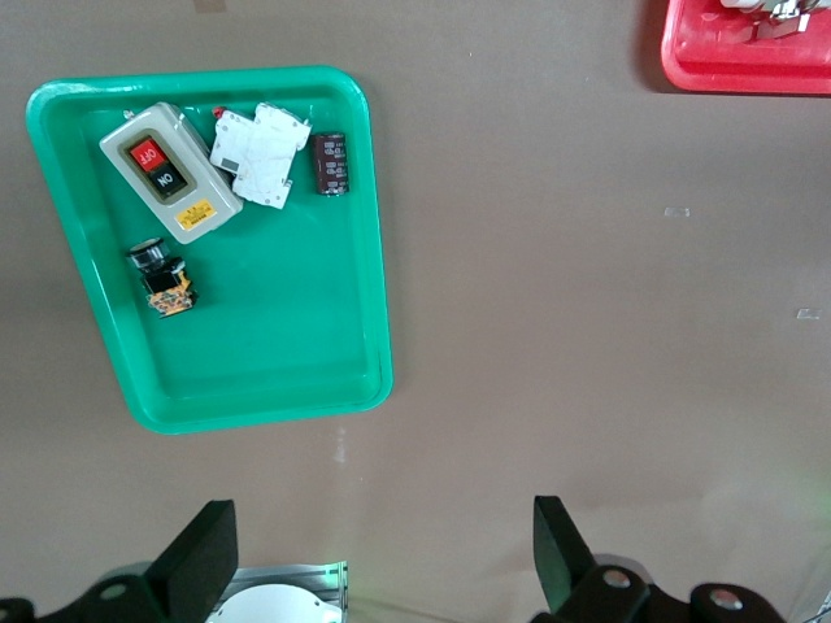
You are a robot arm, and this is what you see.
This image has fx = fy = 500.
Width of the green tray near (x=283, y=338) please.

26 cm.

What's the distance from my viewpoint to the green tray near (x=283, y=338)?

52 cm.

